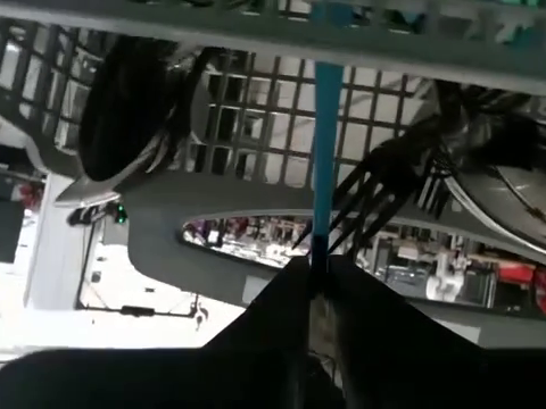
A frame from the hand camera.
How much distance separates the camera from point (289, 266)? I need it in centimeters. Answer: 9.3
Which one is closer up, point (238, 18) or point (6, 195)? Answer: point (238, 18)
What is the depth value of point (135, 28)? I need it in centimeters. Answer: 8.1
